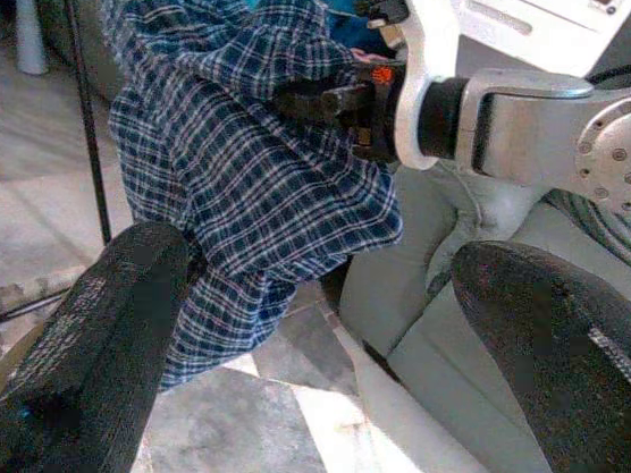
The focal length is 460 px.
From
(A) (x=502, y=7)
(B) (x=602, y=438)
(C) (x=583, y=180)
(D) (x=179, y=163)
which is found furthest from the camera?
(A) (x=502, y=7)

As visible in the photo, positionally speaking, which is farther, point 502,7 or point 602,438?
point 502,7

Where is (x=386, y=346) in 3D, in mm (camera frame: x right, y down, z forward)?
(157, 244, 1031)

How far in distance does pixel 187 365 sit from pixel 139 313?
407 mm

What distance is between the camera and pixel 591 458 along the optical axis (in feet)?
0.214

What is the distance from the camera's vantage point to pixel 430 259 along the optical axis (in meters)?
0.893

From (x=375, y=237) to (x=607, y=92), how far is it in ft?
0.518

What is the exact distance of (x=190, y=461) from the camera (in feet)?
2.620

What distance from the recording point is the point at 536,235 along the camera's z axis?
841 millimetres

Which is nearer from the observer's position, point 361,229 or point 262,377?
point 361,229

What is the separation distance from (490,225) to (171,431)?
0.669m

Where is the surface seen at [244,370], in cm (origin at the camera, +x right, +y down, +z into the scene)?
(-14.4, 27.2, 93.3)

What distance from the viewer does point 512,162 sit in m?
0.242

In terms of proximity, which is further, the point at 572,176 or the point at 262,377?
the point at 262,377

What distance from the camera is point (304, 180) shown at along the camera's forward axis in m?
0.323

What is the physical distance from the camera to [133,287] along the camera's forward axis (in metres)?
0.069

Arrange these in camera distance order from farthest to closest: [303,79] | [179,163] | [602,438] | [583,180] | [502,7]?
[502,7]
[179,163]
[303,79]
[583,180]
[602,438]

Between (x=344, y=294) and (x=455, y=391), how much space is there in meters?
0.305

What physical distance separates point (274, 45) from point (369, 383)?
2.834 feet

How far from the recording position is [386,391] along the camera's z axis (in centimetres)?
102.5

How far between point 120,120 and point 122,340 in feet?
1.386

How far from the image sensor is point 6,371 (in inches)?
2.28

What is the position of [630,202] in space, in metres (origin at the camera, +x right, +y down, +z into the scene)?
(0.144, -0.016, 0.214)
